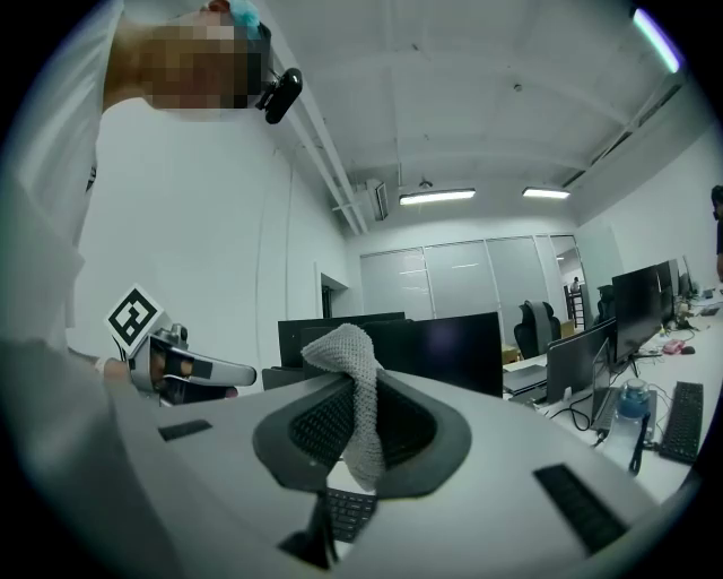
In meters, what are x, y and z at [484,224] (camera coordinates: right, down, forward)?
(2.285, -1.240, 2.830)

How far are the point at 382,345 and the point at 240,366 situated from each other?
31.6 cm

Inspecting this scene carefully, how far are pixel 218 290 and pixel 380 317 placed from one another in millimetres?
836

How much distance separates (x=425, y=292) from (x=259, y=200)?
266.6cm

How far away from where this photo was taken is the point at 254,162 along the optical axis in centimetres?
100.8

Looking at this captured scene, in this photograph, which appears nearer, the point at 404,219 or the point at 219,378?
the point at 219,378

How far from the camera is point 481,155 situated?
202.7 cm

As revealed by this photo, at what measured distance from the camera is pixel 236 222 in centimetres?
87.3

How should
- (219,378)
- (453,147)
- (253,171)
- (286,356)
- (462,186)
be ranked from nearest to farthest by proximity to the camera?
(219,378) < (286,356) < (253,171) < (453,147) < (462,186)

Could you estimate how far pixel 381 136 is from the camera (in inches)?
77.72

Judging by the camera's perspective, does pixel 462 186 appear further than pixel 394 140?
Yes

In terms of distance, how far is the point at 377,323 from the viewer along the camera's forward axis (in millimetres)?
431

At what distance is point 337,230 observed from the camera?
115.85 inches

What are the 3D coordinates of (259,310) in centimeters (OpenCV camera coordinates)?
(-69.9, 14.4, 101.0)

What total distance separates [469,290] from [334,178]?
2.949m

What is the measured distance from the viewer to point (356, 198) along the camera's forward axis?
8.340 feet

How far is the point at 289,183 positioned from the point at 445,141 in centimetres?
240.2

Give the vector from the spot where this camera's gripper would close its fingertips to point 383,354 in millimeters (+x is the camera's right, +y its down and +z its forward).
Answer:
(50, 111, 302)

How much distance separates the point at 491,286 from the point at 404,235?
1840 mm

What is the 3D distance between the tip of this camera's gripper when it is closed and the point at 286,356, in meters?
0.819

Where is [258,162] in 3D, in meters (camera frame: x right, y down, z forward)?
(-0.859, -1.004, 1.047)

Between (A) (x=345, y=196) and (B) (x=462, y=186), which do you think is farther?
(B) (x=462, y=186)

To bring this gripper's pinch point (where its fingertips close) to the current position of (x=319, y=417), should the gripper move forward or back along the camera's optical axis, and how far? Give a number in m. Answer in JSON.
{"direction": "back", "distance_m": 0.039}

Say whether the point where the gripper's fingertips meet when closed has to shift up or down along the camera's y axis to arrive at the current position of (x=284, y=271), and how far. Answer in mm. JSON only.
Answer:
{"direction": "up", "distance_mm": 189}

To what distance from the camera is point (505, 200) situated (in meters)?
2.782

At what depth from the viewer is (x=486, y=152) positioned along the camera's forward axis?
1.924m

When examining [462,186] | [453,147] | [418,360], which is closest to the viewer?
[418,360]
